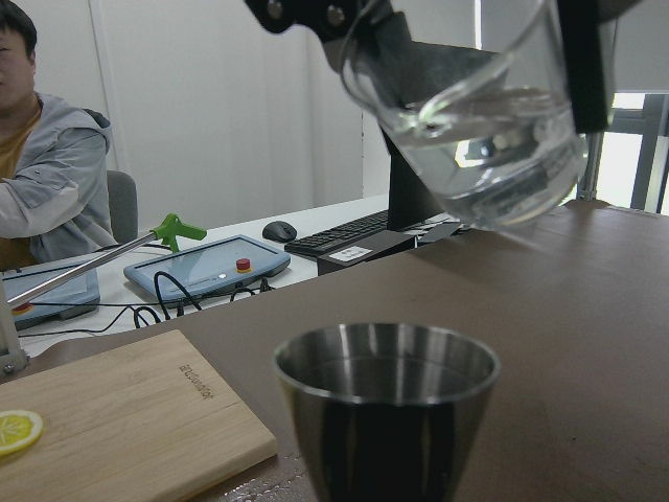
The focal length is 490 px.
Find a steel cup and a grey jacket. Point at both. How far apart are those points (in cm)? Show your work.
Steel cup: at (387, 409), depth ≈ 8.7 cm
Grey jacket: at (47, 178), depth ≈ 115.9 cm
Offset across the image ≈ 72.7 cm
Depth offset = 115.9 - 8.7 = 107.2 cm
Distance = √(offset across the image² + depth offset²) = √(72.7² + 107.2²) = 129.5 cm
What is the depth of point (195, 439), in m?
0.402
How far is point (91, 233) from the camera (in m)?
1.258
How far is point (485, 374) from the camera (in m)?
0.101
